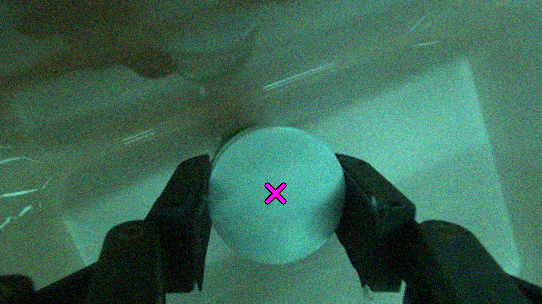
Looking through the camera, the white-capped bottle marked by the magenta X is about 8.9 centimeters away.
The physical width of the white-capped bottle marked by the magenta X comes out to 4.0 centimeters.
